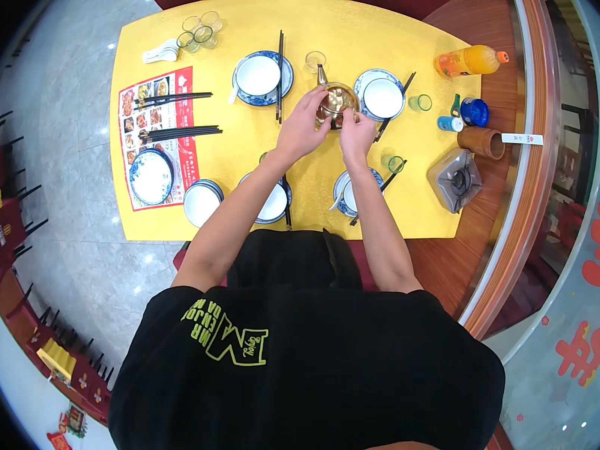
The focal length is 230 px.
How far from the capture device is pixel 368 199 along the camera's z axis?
41.6 centimetres

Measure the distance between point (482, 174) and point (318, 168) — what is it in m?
0.627

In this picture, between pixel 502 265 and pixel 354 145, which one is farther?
pixel 502 265

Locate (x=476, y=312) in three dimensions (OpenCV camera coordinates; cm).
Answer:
(66.1, 33.2, 63.1)

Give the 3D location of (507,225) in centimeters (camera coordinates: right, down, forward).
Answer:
(66.7, -0.3, 52.0)

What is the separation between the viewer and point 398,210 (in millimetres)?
718

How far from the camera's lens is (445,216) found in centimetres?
76.2

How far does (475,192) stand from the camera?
63.8cm

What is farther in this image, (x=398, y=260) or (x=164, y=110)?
(x=164, y=110)

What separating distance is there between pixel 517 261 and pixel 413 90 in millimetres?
656

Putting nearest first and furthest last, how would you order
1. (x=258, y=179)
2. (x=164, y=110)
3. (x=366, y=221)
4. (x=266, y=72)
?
1. (x=258, y=179)
2. (x=366, y=221)
3. (x=266, y=72)
4. (x=164, y=110)

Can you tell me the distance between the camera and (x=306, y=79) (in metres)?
0.545

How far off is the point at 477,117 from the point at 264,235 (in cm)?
82.9

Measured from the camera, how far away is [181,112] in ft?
1.798

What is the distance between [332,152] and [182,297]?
1.812ft

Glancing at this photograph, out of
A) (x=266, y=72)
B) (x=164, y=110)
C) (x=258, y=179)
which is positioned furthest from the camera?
(x=164, y=110)

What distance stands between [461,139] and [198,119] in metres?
0.844

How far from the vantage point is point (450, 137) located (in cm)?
62.4

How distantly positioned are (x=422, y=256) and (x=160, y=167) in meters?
1.185

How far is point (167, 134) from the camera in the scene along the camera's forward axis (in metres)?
0.563

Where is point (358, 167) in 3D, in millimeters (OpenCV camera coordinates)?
(108, -109, 415)

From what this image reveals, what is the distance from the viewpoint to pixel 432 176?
0.677 m

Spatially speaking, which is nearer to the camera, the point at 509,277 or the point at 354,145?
the point at 354,145
